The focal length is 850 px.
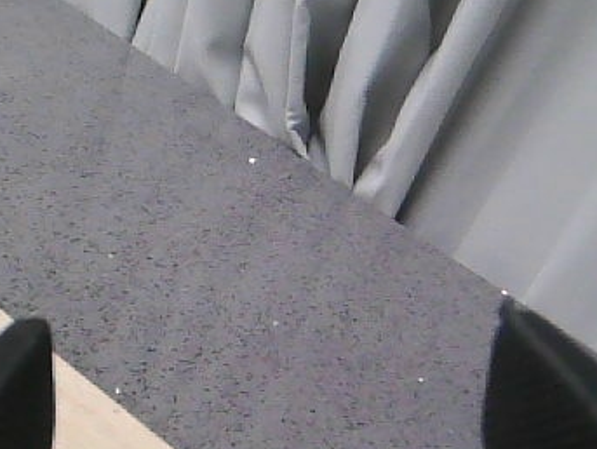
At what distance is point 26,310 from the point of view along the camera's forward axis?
17.93 inches

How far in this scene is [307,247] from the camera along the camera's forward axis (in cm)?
59.9

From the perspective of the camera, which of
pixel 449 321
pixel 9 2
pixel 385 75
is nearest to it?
pixel 449 321

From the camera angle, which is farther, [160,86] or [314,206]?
[160,86]

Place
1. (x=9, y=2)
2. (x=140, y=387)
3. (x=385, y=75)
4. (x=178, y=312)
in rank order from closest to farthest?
(x=140, y=387) < (x=178, y=312) < (x=385, y=75) < (x=9, y=2)

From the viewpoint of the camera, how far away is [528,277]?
0.651 m

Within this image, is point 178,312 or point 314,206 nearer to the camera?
point 178,312

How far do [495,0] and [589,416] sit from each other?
52.5 cm

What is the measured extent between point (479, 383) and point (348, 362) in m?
0.090

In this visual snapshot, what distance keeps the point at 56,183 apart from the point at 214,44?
0.215 m

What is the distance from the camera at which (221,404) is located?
1.494ft

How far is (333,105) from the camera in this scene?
664mm

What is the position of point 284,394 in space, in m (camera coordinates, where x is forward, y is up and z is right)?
(0.478, -0.092, -0.008)

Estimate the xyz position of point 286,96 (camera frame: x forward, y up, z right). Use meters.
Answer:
(0.679, 0.103, -0.010)

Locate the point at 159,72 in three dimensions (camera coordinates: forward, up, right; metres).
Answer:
(0.725, 0.131, -0.120)

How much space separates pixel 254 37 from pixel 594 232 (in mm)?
299

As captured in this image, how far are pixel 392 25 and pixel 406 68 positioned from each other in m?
0.045

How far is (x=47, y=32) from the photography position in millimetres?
709

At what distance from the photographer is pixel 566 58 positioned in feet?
1.977

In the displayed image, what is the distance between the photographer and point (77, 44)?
71.1 centimetres

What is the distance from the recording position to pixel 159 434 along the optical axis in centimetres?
42.4

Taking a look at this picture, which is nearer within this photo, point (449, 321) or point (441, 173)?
point (449, 321)

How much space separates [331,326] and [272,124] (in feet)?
0.737
